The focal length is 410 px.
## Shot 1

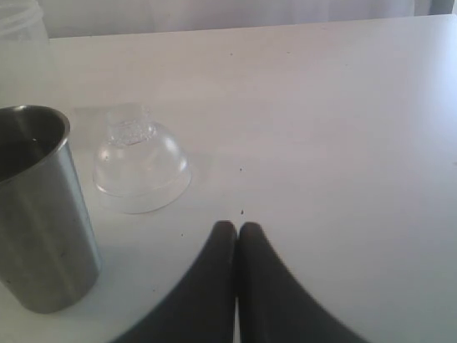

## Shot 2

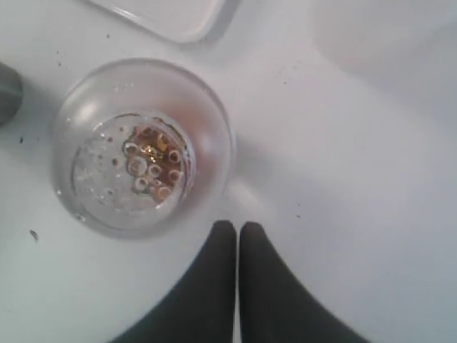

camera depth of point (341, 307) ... 34.8 centimetres
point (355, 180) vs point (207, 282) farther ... point (355, 180)
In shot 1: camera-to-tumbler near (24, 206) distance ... 23.1 centimetres
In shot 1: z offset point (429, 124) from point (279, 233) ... 10.3 centimetres
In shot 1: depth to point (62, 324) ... 29.5 centimetres
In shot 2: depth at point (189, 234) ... 35.6 centimetres
